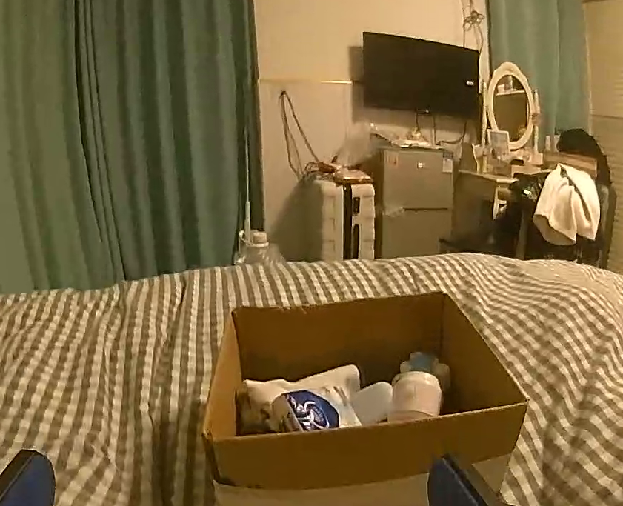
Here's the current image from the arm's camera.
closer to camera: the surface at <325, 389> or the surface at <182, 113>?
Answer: the surface at <325, 389>
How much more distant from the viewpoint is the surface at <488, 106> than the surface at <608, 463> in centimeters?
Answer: approximately 212 centimetres
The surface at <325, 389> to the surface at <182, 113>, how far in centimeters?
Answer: approximately 206 centimetres
